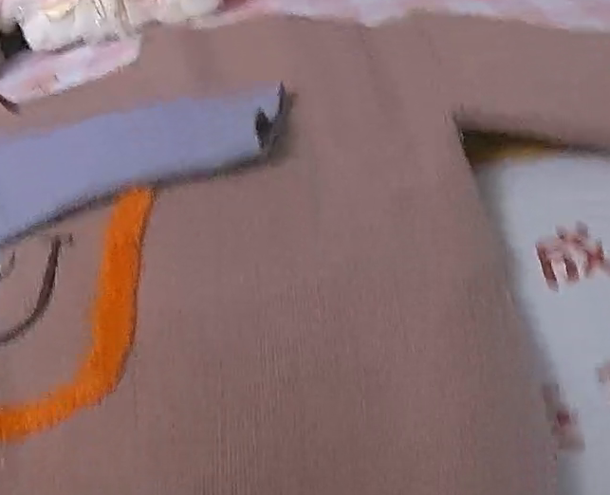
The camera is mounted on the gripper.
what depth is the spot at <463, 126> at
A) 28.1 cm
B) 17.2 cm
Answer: A
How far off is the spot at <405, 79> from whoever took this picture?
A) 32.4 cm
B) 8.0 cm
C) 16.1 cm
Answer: A
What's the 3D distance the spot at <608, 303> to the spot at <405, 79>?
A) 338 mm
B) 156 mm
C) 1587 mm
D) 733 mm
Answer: B
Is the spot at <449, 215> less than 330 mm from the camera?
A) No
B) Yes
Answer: B
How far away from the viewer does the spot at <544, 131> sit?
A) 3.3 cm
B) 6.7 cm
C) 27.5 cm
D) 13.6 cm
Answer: C
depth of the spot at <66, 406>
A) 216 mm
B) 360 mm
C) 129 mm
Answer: A
